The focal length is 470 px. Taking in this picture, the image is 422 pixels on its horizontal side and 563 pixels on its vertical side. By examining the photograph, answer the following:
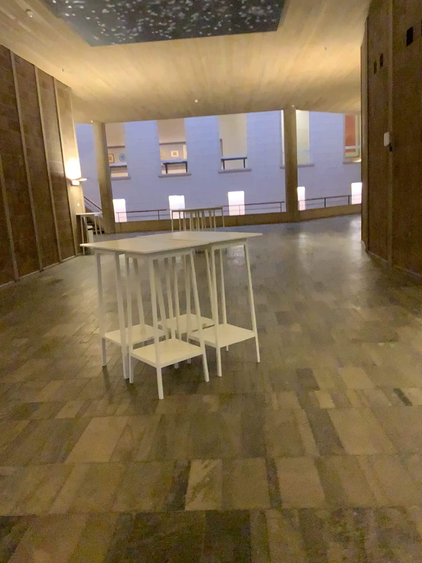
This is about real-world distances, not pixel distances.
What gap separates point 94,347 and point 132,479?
8.11 feet

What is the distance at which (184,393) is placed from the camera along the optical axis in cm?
367

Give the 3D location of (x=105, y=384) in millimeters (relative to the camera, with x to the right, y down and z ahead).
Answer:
(-883, 925, 3943)

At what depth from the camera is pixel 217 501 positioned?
237cm

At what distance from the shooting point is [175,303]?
422 cm

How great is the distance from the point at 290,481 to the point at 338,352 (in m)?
1.97

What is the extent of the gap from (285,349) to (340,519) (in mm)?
2321

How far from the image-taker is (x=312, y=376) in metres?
3.81

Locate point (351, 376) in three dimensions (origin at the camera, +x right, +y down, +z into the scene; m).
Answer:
(1.14, 0.81, 3.74)

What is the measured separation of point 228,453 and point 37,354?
2.78 meters

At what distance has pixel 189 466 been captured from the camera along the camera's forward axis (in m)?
2.68

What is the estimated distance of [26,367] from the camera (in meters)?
4.46

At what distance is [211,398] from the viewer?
3549 mm

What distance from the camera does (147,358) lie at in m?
3.52

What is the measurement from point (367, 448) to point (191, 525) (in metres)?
1.15

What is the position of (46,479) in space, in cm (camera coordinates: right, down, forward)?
(-93, 116, 265)

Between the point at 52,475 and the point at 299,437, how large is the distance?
148 centimetres

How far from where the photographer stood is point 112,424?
3.23 meters
